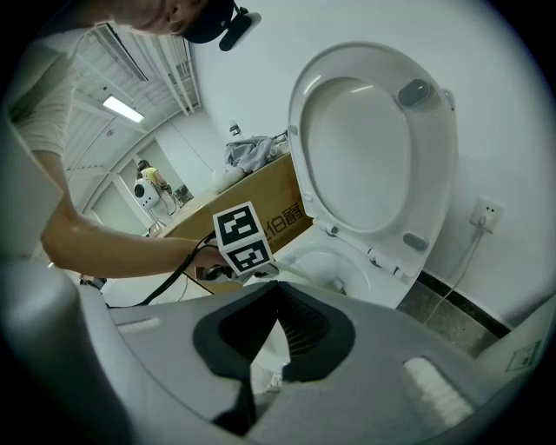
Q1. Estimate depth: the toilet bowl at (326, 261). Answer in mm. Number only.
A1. 434

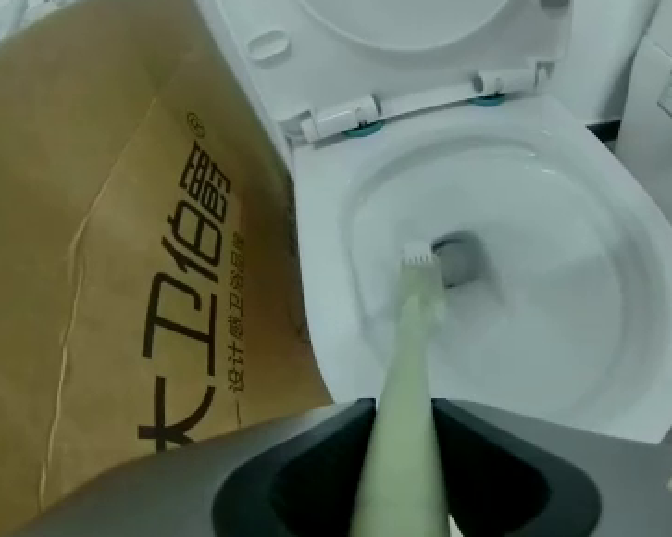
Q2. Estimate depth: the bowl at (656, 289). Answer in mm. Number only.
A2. 142

